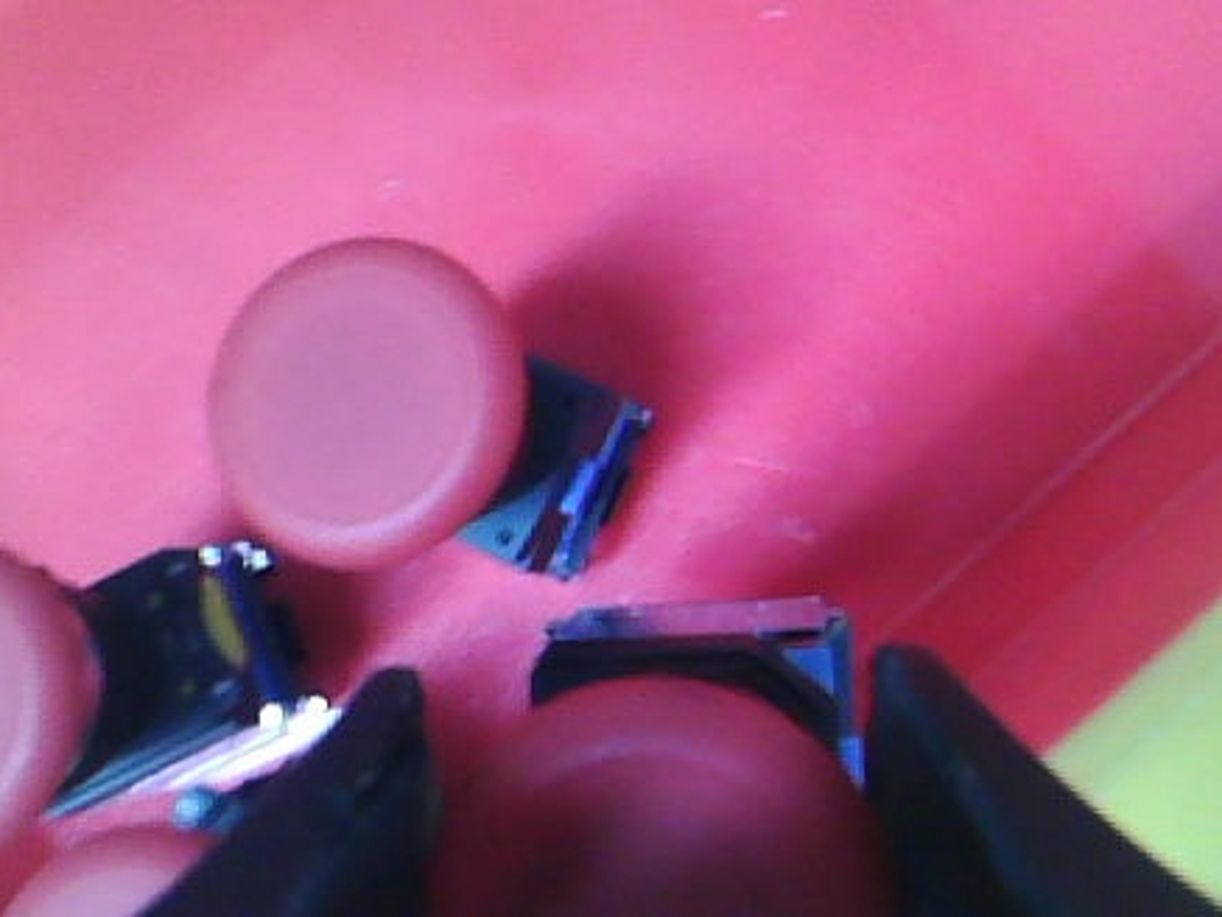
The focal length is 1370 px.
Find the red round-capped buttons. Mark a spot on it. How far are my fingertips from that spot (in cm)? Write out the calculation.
Where the fingertips would meet: at (663, 767), depth ~ 11.7 cm
Red round-capped buttons: at (370, 406), depth ~ 15.6 cm
Forward = object depth - fingertip depth = 15.6 - 11.7 = 3.9 cm
Right of the fingertips ~ -3.3 cm
Down from the fingertips ~ -3.1 cm
Straight-line distance = sqrt(forward**2 + right**2 + down**2) = sqrt(3.9**2 + (-3.3)**2 + (-3.1)**2) = 6.0 cm
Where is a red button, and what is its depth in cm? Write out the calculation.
Pixel: (652, 912)
Opposite edges: (434, 887), (887, 887)
Apparent size = 887 - 434 = 453 px
Physical size ~ 3.3 cm
Depth = focal length * physical size / apparent size = 1370 * 3.3 / 453 = 10.0 cm
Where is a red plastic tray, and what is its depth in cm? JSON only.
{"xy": [926, 90], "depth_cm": 22.6}
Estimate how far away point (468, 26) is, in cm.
24.1
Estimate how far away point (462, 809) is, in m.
0.103
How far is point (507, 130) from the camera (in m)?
0.237
